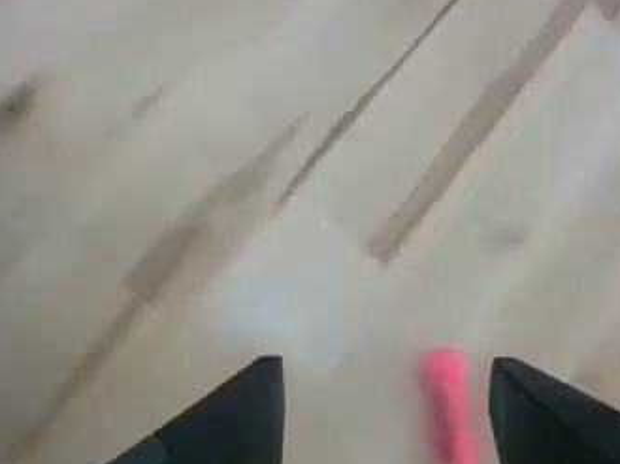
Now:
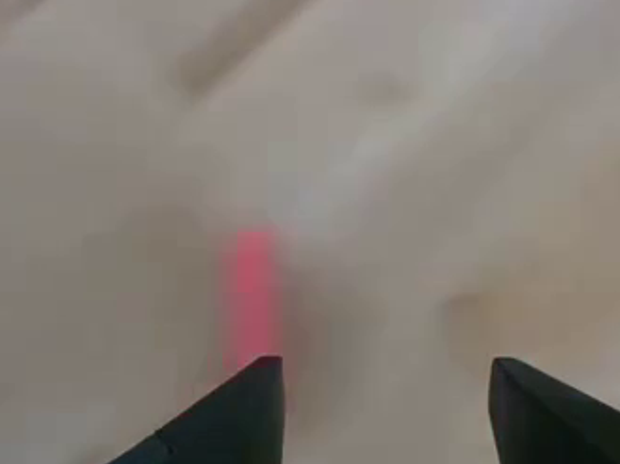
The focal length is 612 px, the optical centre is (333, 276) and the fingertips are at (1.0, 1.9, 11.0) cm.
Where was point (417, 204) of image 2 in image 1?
[541, 316]
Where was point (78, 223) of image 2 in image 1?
[319, 362]
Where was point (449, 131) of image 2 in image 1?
[556, 258]
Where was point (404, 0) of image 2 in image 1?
[516, 168]
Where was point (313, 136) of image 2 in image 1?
[467, 276]
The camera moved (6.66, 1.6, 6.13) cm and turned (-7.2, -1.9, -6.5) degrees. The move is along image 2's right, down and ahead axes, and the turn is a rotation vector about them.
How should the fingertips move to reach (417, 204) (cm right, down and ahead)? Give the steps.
Match in image 1: (541, 316)
Lens distortion: small
Without the rotation = (541, 316) rotated by (7.2, 1.9, 6.5) degrees = (562, 264)
Shift in x = 562 - 417 = 145 px
Pixels from centre = 562 - 333 = 229 px
Depth = (focal length × move right - pixels from centre × move ahead) / shift = (612 × 6.66 - 229 × 6.13) / 145 = (4075.92 - 1403.77) / 145 = 2672.15 / 145 = 18.4 cm
Right of the camera = (x - centre x) × depth / focal length = (417 - 333) × 18.4 / 612 = 2.5 cm
Down from the camera = (y - centre y) × depth / focal length = (204 - 276) × 18.4 / 612 = -2.2 cm
Offset = (right, down, depth) - fingertips = (2.5, -2.2, 18.4) - (1.0, 1.9, 11.0) = (1.5, -4.1, 7.4) cm
Between the fingers? no
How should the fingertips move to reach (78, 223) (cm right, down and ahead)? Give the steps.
Match in image 1: (319, 362)
Lens distortion: small
Without the rotation = (319, 362) rotated by (7.2, 1.9, 6.5) degrees = (334, 284)
Shift in x = 334 - 78 = 256 px
Pixels from centre = 334 - 333 = 1 px
Depth = (focal length × move right - pixels from centre × move ahead) / shift = (612 × 6.66 - 1 × 6.13) / 256 = (4075.92 - 6.13) / 256 = 4069.79 / 256 = 15.9 cm
Right of the camera = (x - centre x) × depth / focal length = (78 - 333) × 15.9 / 612 = -6.6 cm
Down from the camera = (y - centre y) × depth / focal length = (223 - 276) × 15.9 / 612 = -1.4 cm
Offset = (right, down, depth) - fingertips = (-6.6, -1.4, 15.9) - (1.0, 1.9, 11.0) = (-7.6, -3.3, 4.9) cm
Between the fingers? no
